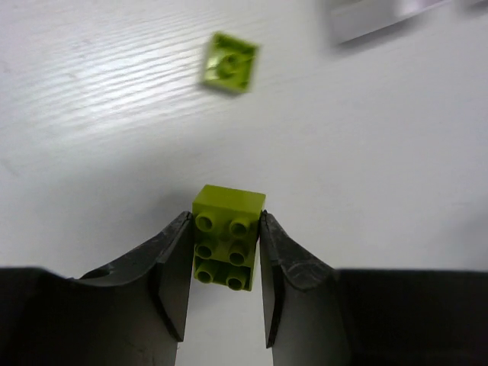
The green lego at (229, 62) measures 31 millimetres across.
Between the green lego at (229, 62) and the lime eight-stud brick at (226, 213), the lens is nearest to the lime eight-stud brick.
